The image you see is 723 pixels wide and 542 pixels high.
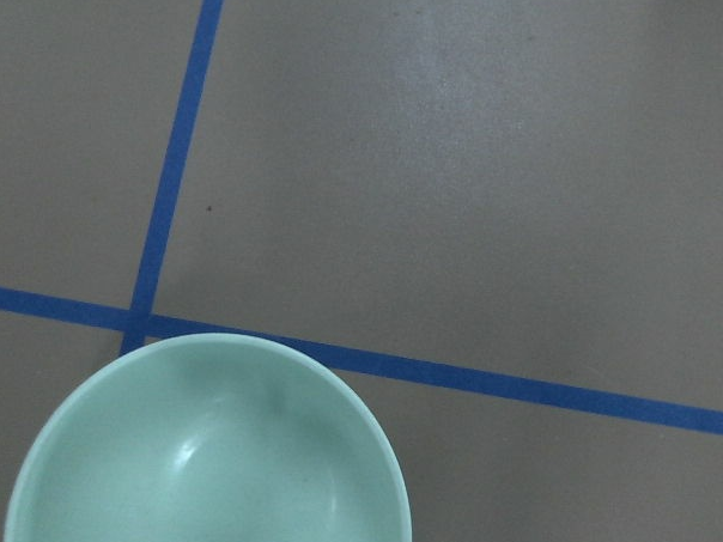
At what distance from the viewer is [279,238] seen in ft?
0.845

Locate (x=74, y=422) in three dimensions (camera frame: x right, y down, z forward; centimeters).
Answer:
(-10.3, 5.4, 19.7)

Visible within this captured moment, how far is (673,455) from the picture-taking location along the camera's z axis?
9.63 inches

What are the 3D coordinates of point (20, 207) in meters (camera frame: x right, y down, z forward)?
(-0.160, -0.030, 0.259)

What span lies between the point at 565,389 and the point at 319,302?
11.7cm

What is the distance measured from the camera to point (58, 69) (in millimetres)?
269

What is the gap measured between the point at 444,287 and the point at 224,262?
0.102 metres

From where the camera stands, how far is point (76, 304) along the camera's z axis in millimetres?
253

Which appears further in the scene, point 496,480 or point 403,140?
point 403,140

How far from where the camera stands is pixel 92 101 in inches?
10.49

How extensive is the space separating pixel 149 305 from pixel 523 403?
175 millimetres

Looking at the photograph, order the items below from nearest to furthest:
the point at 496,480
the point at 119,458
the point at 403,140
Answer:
the point at 119,458
the point at 496,480
the point at 403,140

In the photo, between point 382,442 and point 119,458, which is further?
point 119,458

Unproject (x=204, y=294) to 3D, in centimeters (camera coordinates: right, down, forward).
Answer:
(-7.2, 1.1, 25.4)

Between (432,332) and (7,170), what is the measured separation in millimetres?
214

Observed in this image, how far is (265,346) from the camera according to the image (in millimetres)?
198

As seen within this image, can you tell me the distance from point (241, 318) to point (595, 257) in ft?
0.543

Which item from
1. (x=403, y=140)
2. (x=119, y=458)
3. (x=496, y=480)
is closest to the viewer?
(x=119, y=458)

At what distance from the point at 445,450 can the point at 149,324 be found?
0.475 feet

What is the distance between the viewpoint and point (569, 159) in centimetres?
26.4

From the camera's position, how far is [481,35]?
27.3 cm

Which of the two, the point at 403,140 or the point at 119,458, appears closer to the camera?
the point at 119,458

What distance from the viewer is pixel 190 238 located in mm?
257
